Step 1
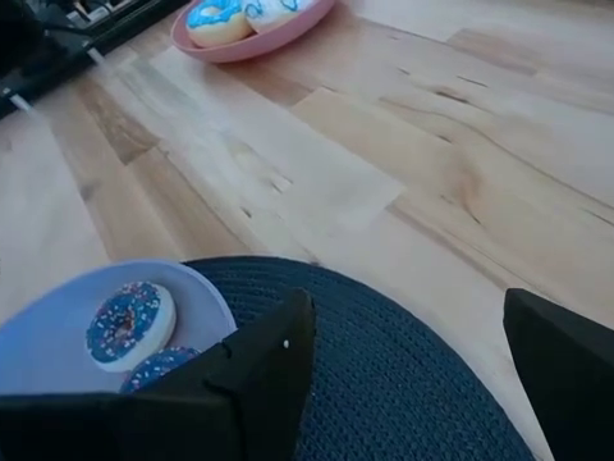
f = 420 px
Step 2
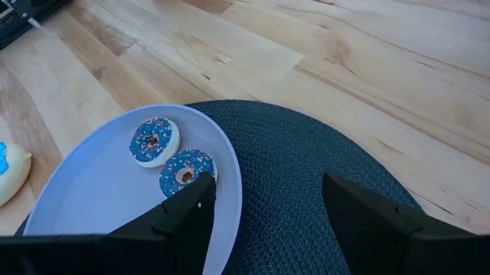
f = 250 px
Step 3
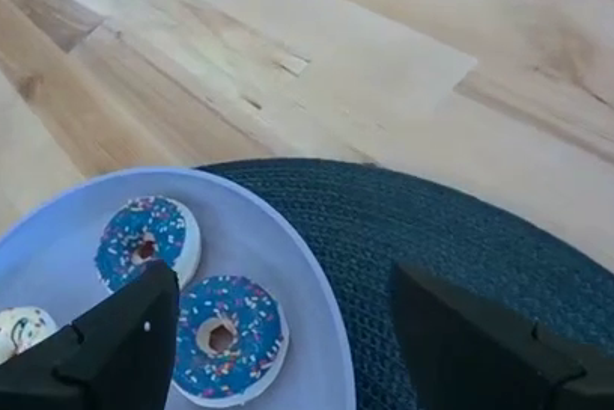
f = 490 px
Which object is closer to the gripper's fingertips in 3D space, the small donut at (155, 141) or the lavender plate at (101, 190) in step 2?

the small donut

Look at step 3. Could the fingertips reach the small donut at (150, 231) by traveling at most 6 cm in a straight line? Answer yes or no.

no

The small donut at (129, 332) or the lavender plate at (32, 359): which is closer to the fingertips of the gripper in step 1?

the small donut

